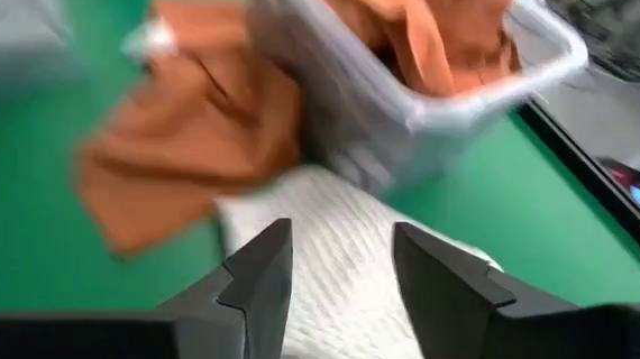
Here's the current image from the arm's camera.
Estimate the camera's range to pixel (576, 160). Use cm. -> ~41.0 cm
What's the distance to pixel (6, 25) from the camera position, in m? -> ~0.262 m
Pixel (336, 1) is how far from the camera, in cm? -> ~24.2 cm
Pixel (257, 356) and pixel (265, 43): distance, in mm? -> ~298 mm
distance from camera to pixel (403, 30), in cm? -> ~22.7 cm
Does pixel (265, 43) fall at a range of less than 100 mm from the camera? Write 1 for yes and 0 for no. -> 0
